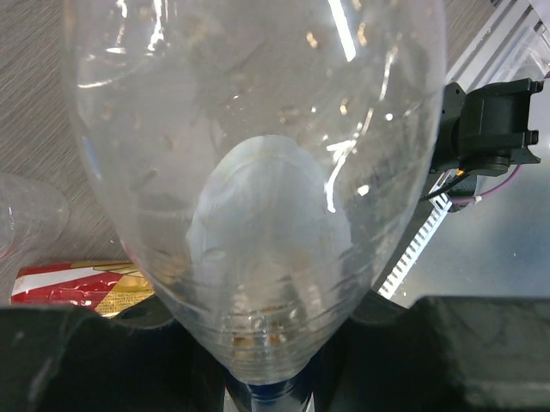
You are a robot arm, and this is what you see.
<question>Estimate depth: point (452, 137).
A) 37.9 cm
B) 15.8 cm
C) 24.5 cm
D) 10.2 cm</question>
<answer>A</answer>
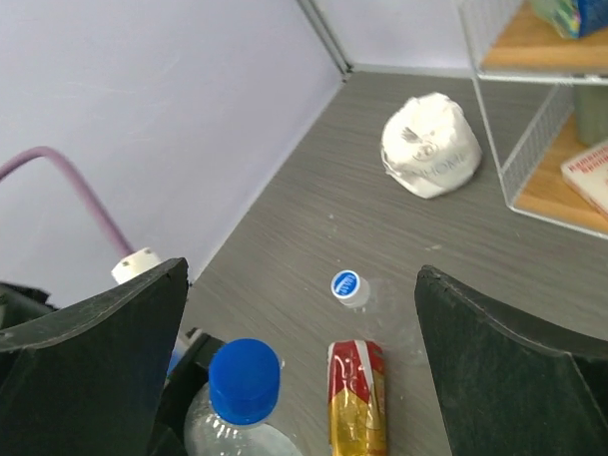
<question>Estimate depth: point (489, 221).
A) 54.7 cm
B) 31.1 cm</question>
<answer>A</answer>
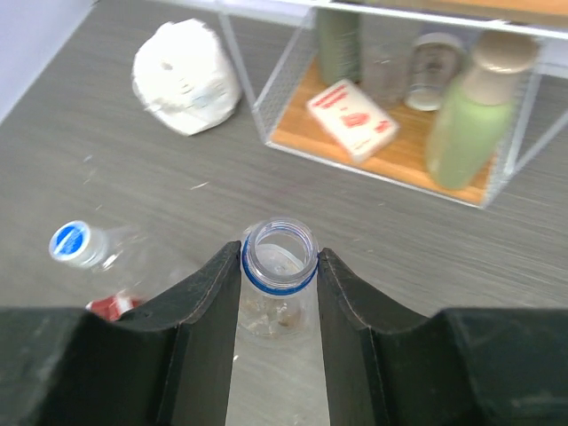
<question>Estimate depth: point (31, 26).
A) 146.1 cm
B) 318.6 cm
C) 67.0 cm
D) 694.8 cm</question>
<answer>C</answer>
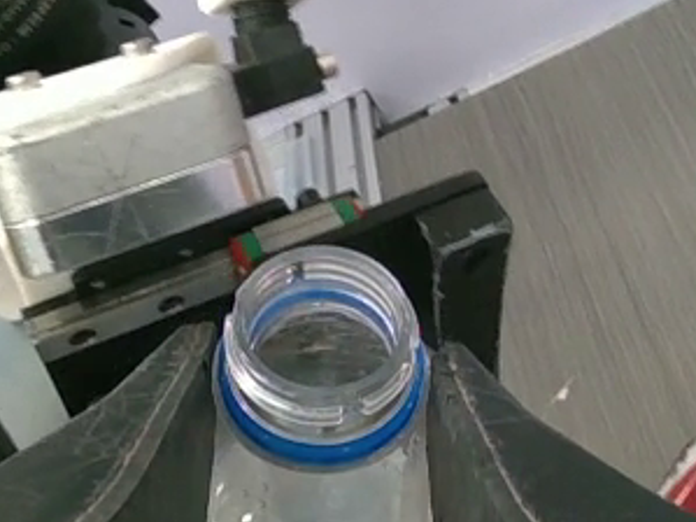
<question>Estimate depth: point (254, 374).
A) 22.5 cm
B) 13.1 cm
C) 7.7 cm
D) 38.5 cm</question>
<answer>B</answer>
